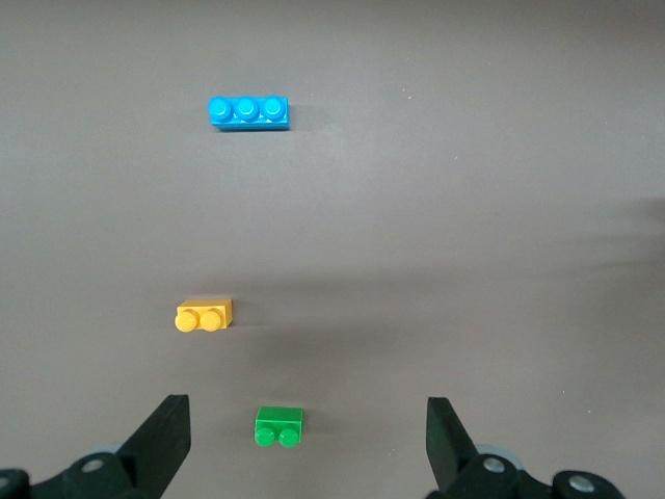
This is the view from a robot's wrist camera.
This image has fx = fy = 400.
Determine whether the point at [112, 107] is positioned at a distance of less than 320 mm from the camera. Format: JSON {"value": false}
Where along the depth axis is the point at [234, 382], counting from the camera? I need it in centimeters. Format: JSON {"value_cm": 58.1}
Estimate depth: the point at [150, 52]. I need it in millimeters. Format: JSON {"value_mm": 512}
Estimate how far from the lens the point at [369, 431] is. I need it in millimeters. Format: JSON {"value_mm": 599}
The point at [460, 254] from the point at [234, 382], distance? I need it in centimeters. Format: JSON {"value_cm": 37.2}
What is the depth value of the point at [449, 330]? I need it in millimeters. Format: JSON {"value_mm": 581}
